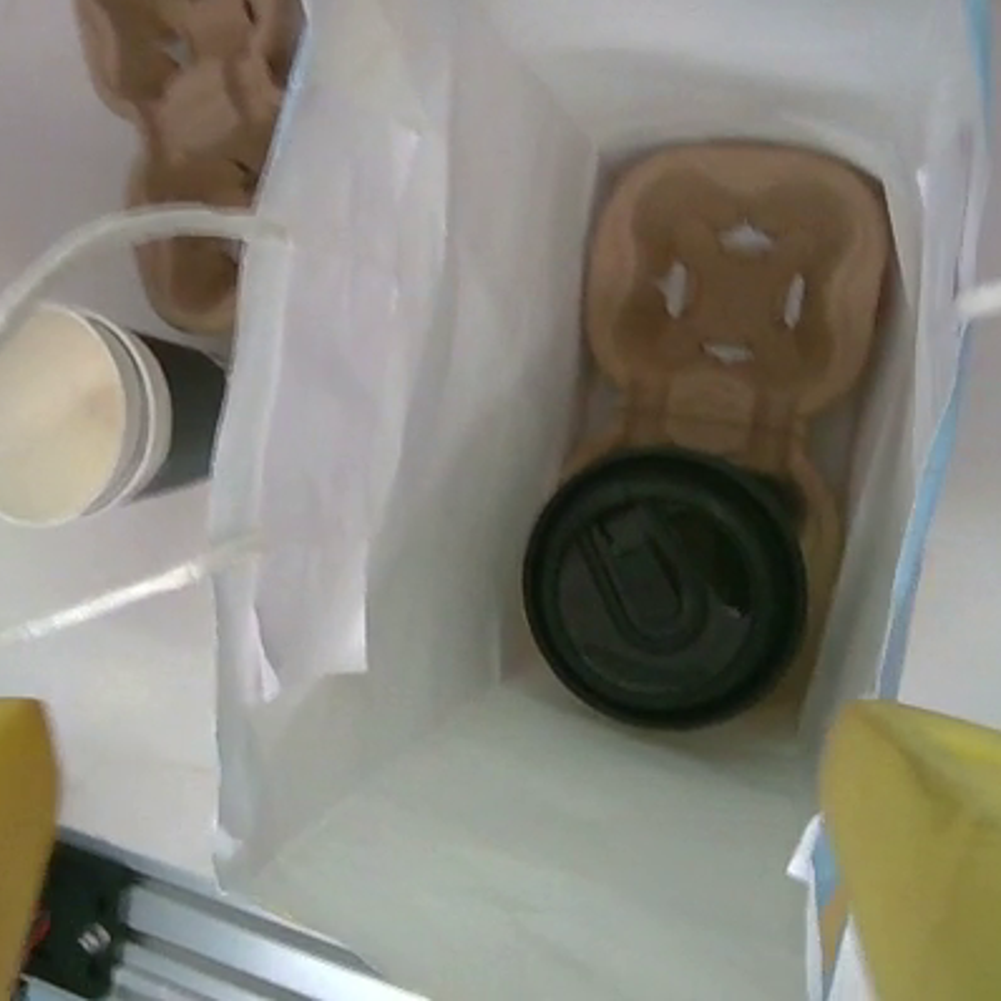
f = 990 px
Question: Considering only width, is the round black lid too wide to pass between fingers opened to 0.063 m? True or false?
Answer: True

Question: Does sliding the bag at column 408, row 172 across to the brown cardboard carrier bring it closer to the camera or take it farther from the camera?
Answer: farther

Question: The bag at column 408, row 172 stays put; if you carried the round black lid there, would you move it right or left across the image?
Answer: left

